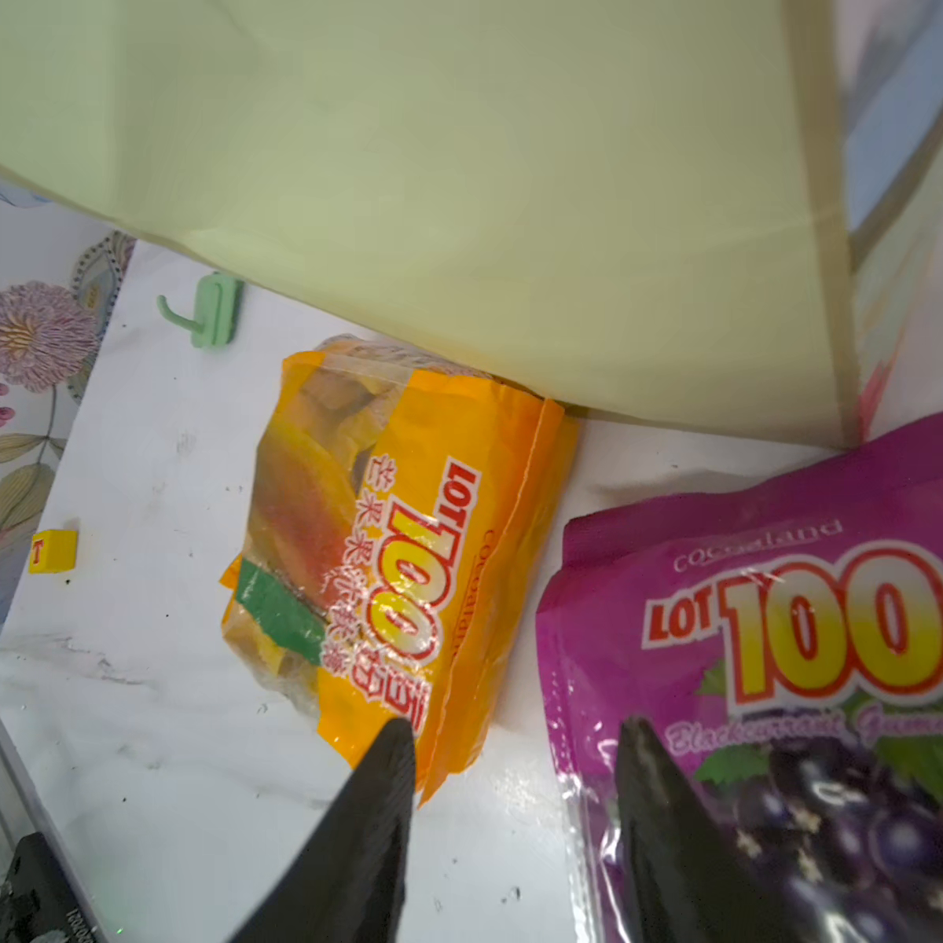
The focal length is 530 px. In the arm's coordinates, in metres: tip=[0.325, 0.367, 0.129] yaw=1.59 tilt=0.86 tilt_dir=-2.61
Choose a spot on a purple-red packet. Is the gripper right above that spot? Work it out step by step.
Purple-red packet: at (888, 636)
Spot straight below the gripper: (601, 699)
Error right in the image ≈ 0.065 m
Error up in the image ≈ 0.016 m
Image right, in the arm's axes = (cos(yaw), sin(yaw)) = (cos(1.59), sin(1.59)) = (-0.019, 1.000)
Image up, in the arm's axes = (-sin(yaw), cos(yaw)) = (-1.000, -0.019)
Move = error right × image right + error up × image up = 0.065 × (-0.019, 1.000) + 0.016 × (-1.000, -0.019) = (-0.017, 0.065) m
New position = tip + move = (0.325, 0.367) + (-0.017, 0.065) = (0.308, 0.432) m
Length of the move = √((-0.017)² + 0.065²) = 0.067 m
Lined up (within 0.02 m)? 0.067 ≥ 0.02, so no
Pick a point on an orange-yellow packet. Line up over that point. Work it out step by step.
Orange-yellow packet: at (412, 460)
Spot straight below the gripper: (601, 699)
Error right in the image ≈ -0.056 m
Error up in the image ≈ 0.064 m
Image right, in the arm's axes = (cos(yaw), sin(yaw)) = (cos(1.59), sin(1.59)) = (-0.019, 1.000)
Image up, in the arm's axes = (-sin(yaw), cos(yaw)) = (-1.000, -0.019)
Move = error right × image right + error up × image up = -0.056 × (-0.019, 1.000) + 0.064 × (-1.000, -0.019) = (-0.063, -0.057) m
New position = tip + move = (0.325, 0.367) + (-0.063, -0.057) = (0.262, 0.310) m
Length of the move = √((-0.063)² + (-0.057)²) = 0.085 m
Lined up to begin with (within 0.02 m)? 0.085 ≥ 0.02, so no
